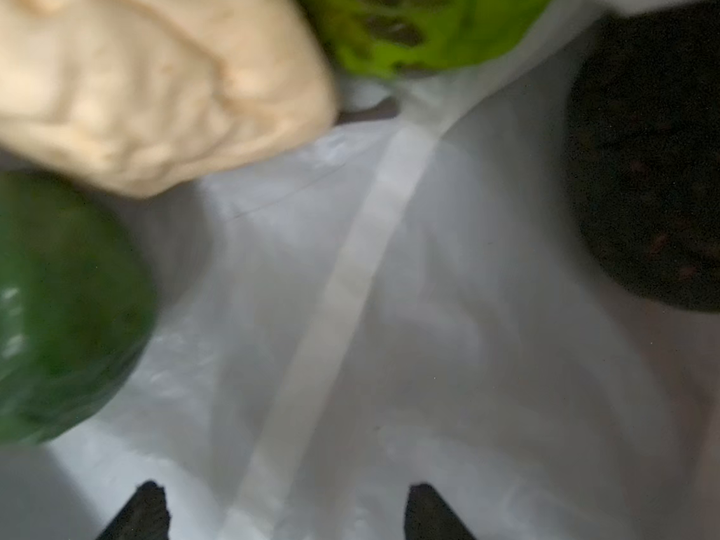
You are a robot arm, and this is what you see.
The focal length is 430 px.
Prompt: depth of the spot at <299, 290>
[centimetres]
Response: 12.0

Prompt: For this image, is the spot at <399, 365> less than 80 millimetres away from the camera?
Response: No.

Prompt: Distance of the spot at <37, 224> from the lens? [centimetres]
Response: 7.7

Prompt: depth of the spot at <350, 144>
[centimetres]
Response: 11.9

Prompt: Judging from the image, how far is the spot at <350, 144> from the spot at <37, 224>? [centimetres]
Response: 7.8

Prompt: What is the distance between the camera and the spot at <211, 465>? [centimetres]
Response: 11.9

